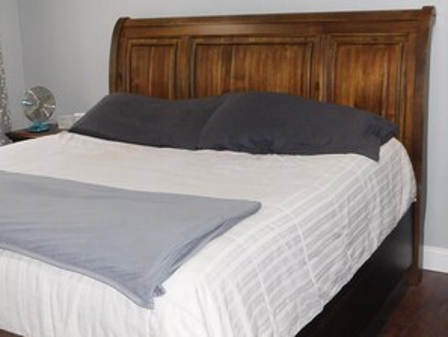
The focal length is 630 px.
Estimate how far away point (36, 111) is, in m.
4.344
